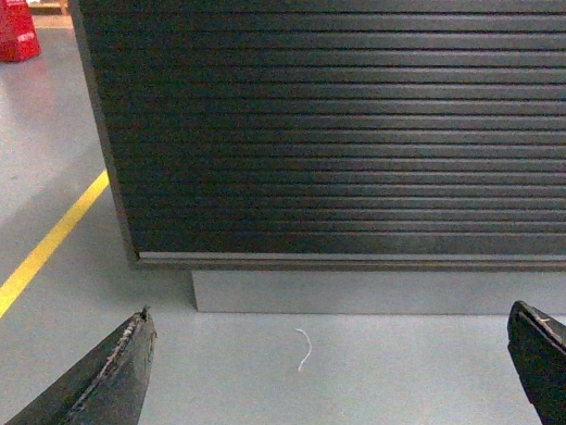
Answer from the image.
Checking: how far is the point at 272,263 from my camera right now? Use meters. It's 0.776 metres away.
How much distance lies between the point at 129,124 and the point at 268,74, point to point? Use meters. Estimated: 0.223 metres.
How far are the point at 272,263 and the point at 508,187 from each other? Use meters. About 0.409 metres apart.
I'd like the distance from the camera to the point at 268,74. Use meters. I'd say 0.612 metres.
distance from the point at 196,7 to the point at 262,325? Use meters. Roughly 0.585 metres.
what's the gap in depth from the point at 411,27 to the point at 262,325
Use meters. By about 0.286 metres.
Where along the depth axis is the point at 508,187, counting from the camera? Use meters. Roughly 0.685 metres.
